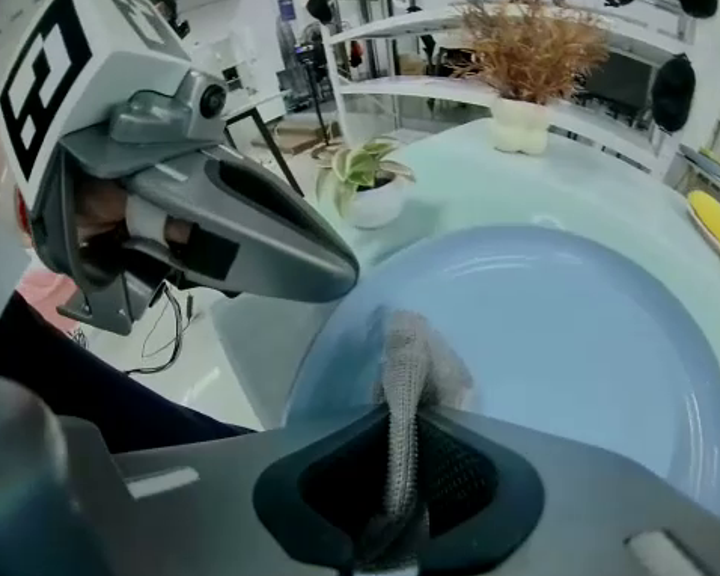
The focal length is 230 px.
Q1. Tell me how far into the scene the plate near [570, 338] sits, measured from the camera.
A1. 10.2 cm

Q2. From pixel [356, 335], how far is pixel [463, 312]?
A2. 6.9 cm

